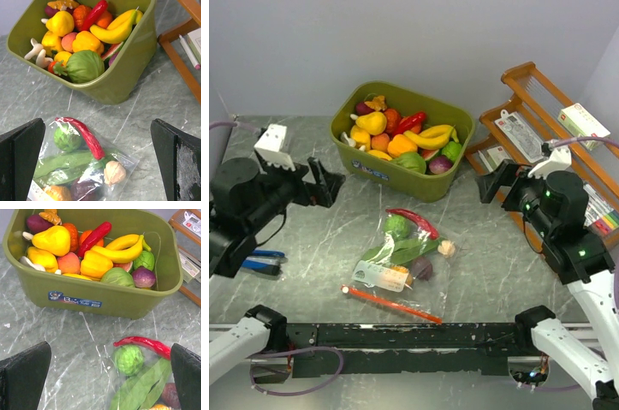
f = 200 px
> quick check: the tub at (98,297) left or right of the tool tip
left
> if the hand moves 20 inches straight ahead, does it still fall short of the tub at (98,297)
nope
